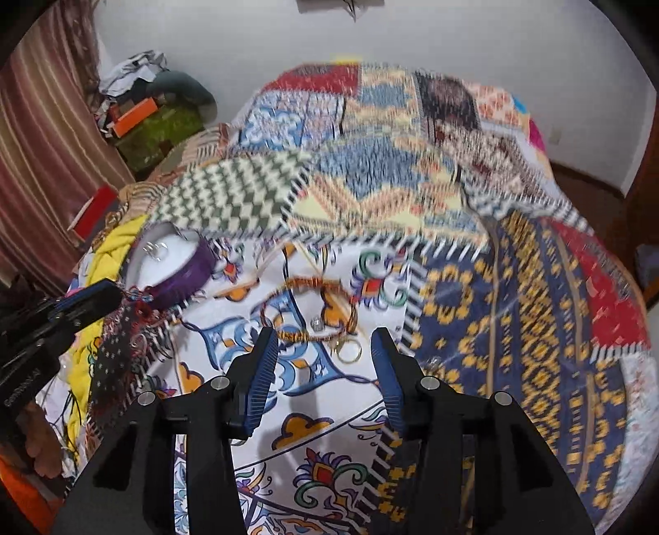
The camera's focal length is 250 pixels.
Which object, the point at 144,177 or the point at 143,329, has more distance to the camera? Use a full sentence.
Looking at the point at 144,177 and the point at 143,329, the one further back is the point at 144,177.
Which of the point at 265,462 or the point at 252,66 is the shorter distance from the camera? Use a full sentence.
Between the point at 265,462 and the point at 252,66, the one more in the foreground is the point at 265,462.
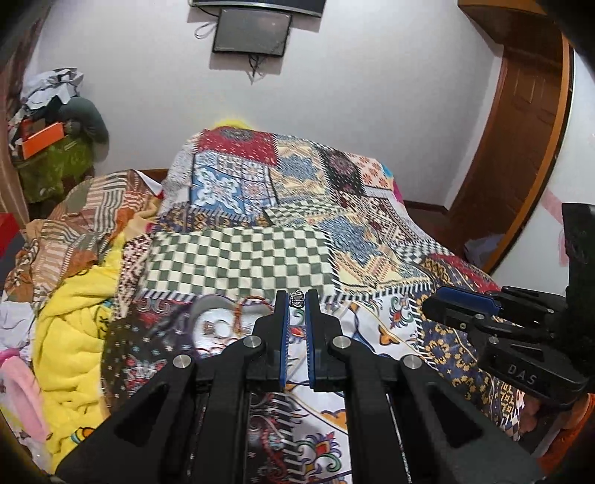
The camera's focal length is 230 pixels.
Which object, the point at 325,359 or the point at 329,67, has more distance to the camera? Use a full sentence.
Looking at the point at 325,359 and the point at 329,67, the one further back is the point at 329,67.
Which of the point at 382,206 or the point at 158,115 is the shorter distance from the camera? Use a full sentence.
Between the point at 382,206 and the point at 158,115, the one more in the foreground is the point at 382,206.
